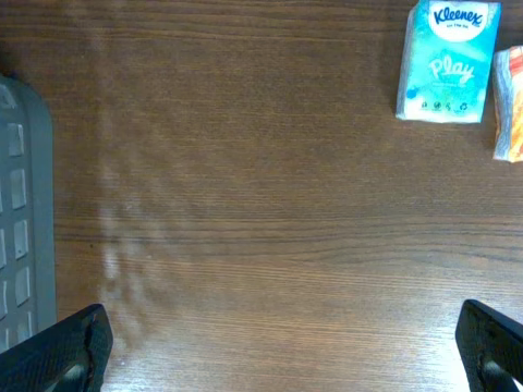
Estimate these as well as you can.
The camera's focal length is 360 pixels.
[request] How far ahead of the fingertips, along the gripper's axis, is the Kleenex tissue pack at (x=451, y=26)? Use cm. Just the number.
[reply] 18.0
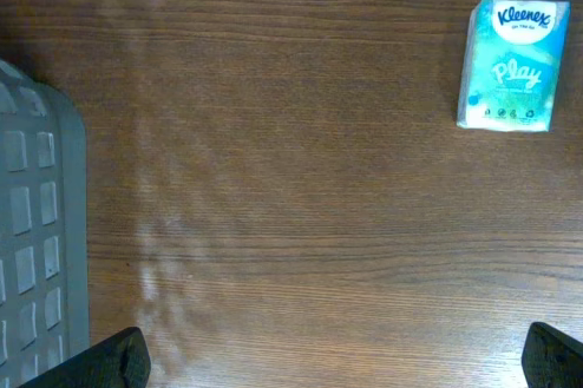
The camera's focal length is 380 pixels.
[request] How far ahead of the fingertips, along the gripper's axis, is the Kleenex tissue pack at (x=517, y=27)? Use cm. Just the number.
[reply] 18.1
